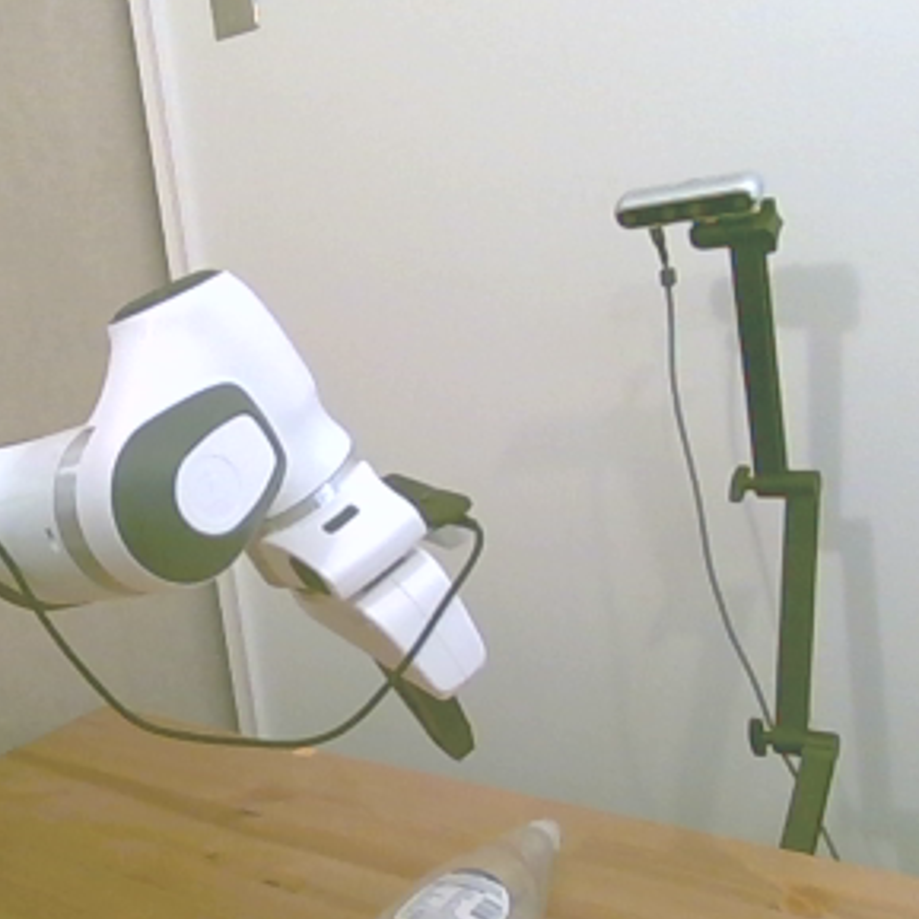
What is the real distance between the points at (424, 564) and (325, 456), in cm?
8.0
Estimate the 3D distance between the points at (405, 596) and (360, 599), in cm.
2.3
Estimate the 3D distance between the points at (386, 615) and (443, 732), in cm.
15.4
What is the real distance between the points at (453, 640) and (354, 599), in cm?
5.7
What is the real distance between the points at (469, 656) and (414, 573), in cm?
5.4
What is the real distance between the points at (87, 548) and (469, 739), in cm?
29.9
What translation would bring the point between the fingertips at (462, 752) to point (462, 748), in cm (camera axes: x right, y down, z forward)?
-0.1, -0.4, -1.1
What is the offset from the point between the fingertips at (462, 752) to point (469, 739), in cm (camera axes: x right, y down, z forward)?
0.3, -1.0, -1.1
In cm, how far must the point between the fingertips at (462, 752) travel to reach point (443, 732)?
3.1
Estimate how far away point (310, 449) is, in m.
0.678
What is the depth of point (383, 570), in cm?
65.6
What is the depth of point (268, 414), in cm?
65.8
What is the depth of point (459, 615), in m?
0.666
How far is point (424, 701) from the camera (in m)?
0.766
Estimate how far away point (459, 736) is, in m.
0.790
